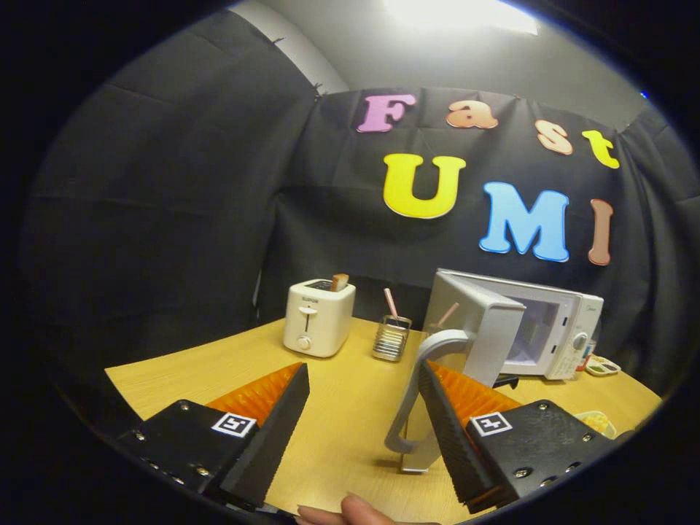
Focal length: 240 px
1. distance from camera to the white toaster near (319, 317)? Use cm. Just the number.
47.8
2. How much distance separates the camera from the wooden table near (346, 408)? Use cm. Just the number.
31.1
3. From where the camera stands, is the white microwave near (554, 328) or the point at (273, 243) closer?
white microwave near (554, 328)
